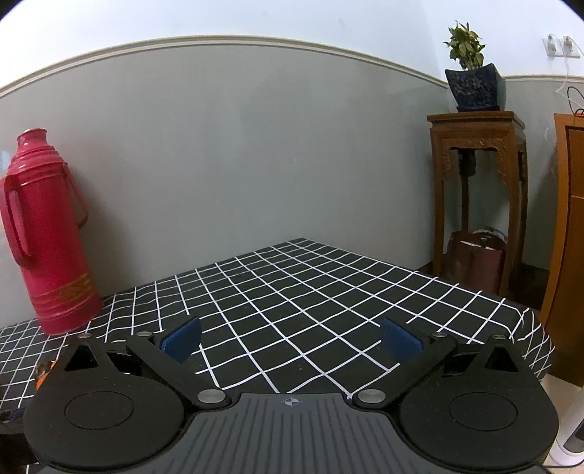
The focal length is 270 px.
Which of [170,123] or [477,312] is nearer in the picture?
[477,312]

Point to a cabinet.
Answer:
(569, 248)

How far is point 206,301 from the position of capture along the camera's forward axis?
41.8cm

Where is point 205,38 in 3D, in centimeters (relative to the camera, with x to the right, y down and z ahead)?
(-20.7, -51.9, 48.3)

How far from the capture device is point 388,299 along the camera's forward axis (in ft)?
1.139

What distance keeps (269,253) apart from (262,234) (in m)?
0.063

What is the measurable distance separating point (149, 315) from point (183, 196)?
27.4 centimetres

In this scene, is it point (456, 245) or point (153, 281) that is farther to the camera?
point (456, 245)

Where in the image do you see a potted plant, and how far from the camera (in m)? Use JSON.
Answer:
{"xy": [472, 73], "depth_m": 0.585}

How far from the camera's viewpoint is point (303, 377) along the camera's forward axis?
236mm

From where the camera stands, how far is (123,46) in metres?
0.394

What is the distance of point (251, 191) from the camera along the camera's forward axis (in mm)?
621

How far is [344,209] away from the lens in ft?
2.513

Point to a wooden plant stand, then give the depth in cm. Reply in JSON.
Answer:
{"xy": [514, 197], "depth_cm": 59.4}

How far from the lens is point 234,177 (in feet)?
1.954

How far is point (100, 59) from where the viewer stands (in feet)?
1.234

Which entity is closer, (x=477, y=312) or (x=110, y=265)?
(x=477, y=312)

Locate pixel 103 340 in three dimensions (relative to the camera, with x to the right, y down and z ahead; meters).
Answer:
(-0.277, 0.130, 0.319)

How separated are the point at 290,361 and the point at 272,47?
2.364ft

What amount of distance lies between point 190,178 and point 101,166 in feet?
0.668
